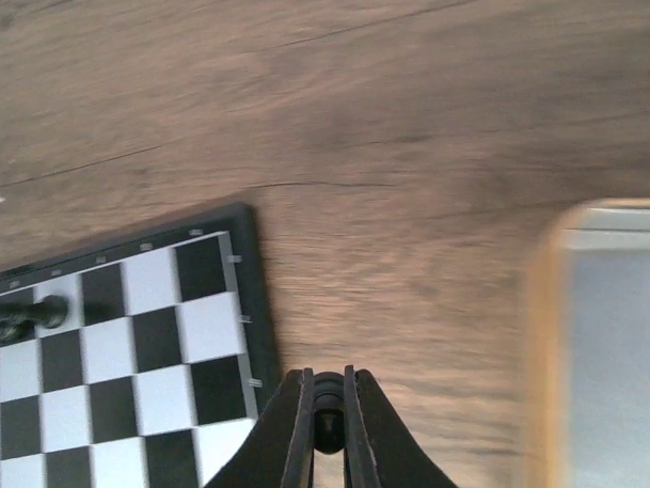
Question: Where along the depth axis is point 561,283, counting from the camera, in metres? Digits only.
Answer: 0.190

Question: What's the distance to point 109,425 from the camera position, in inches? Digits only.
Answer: 8.7

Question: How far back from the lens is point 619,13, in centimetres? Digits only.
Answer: 20.7

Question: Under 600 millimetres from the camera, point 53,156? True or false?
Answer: True

